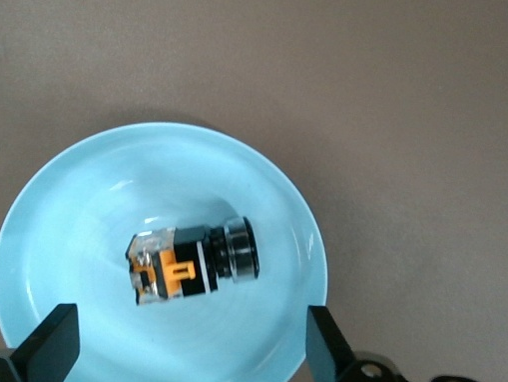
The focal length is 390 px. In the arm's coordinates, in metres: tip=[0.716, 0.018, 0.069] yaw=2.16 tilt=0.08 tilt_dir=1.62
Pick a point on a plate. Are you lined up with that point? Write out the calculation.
Plate: pixel (84, 215)
Spot straight below the gripper: (191, 292)
Error right in the picture ~ -0.060 m
Error up in the picture ~ 0.036 m
Picture right, in the arm's axes = (cos(yaw), sin(yaw)) = (cos(2.16), sin(2.16)) = (-0.556, 0.831)
Picture up, in the arm's axes = (-sin(yaw), cos(yaw)) = (-0.831, -0.556)
Move = error right * picture right + error up * picture up = -0.060 * (-0.556, 0.831) + 0.036 * (-0.831, -0.556) = (0.003, -0.070) m
New position = tip + move = (0.716, 0.018) + (0.003, -0.070) = (0.719, -0.052) m
Length of the move = sqrt(0.003**2 + (-0.070)**2) = 0.070 m
Lined up (within 0.02 m)? 0.070 >= 0.02, so no
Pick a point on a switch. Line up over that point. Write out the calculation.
Switch: pixel (192, 265)
Spot straight below the gripper: (191, 292)
Error right in the picture ~ 0.001 m
Error up in the picture ~ 0.014 m
Picture right, in the arm's axes = (cos(yaw), sin(yaw)) = (cos(2.16), sin(2.16)) = (-0.556, 0.831)
Picture up, in the arm's axes = (-sin(yaw), cos(yaw)) = (-0.831, -0.556)
Move = error right * picture right + error up * picture up = 0.001 * (-0.556, 0.831) + 0.014 * (-0.831, -0.556) = (-0.012, -0.007) m
New position = tip + move = (0.716, 0.018) + (-0.012, -0.007) = (0.704, 0.011) m
Length of the move = sqrt((-0.012)**2 + (-0.007)**2) = 0.014 m
Lined up before the move (within 0.02 m)? 0.014 < 0.02, so yes
